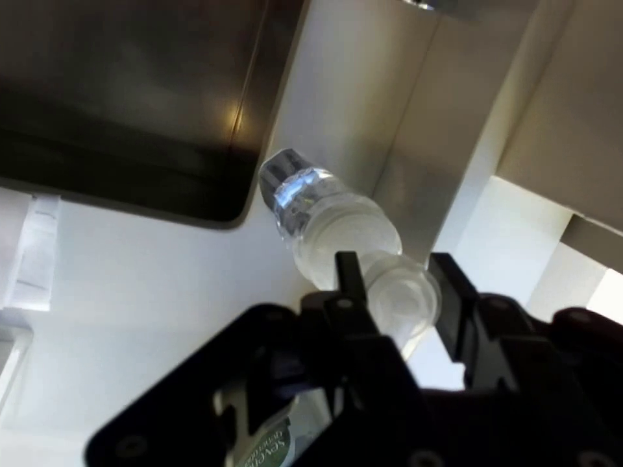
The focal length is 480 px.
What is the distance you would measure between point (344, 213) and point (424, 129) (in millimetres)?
174

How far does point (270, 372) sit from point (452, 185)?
0.224 m

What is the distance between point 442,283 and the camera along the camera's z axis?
154mm

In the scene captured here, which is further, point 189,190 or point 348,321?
point 189,190

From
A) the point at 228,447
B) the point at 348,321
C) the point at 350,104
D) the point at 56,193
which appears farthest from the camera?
the point at 350,104

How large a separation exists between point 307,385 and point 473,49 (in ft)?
0.892

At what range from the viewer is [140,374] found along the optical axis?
1.311 feet

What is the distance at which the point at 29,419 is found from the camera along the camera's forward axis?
0.386 metres

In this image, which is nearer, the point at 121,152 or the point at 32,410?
the point at 32,410

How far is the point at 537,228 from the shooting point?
33.4cm

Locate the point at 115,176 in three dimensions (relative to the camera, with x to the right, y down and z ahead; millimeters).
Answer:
(-176, -51, 425)

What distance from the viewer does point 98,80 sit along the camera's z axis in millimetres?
458

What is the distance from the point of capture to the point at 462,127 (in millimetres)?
309

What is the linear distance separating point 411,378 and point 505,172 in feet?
0.779

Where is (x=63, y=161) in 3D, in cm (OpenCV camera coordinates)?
(-22.4, -6.5, 42.8)

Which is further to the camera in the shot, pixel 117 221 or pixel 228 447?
pixel 117 221

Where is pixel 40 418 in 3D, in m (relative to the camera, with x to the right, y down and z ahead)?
(-0.223, 0.152, 0.389)

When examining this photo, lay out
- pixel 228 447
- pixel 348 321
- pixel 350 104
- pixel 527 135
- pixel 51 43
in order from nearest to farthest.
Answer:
pixel 228 447 < pixel 348 321 < pixel 527 135 < pixel 350 104 < pixel 51 43

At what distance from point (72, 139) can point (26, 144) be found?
0.139 ft

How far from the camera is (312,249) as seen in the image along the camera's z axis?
20.5 cm

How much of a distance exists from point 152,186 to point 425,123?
0.242 m

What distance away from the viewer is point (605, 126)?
0.791 feet

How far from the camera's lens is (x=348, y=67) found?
1.162 feet
